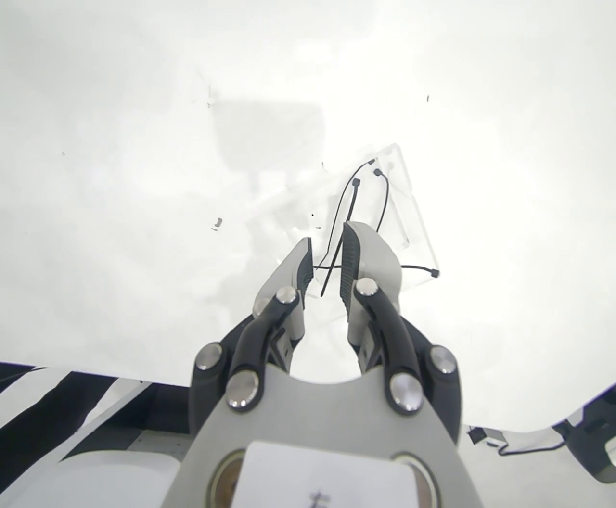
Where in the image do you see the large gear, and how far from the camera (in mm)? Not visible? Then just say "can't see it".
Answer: can't see it
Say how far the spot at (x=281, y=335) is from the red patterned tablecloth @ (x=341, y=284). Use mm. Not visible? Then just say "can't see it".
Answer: can't see it
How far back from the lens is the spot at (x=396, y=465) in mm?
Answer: 44 millimeters.
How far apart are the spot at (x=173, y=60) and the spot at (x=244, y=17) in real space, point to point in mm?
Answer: 46 millimeters.
